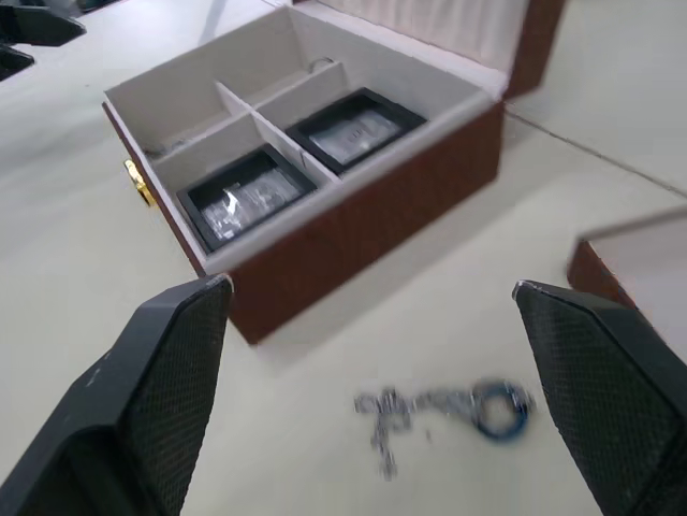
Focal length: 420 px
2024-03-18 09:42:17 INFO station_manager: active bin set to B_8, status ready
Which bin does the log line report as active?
The log line reports that the active bin is B_8.
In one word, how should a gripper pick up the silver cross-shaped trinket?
Gently
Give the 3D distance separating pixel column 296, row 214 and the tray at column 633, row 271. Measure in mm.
150 mm
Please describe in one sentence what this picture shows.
The picture shows an open brown box with a pale, divided interior on a light surface, with a silver cross-shaped trinket and a blue ring lying nearby and dark gripper fingers in the foreground.
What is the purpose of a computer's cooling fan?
A cooling fan moves air through the computer to prevent its components from overheating.
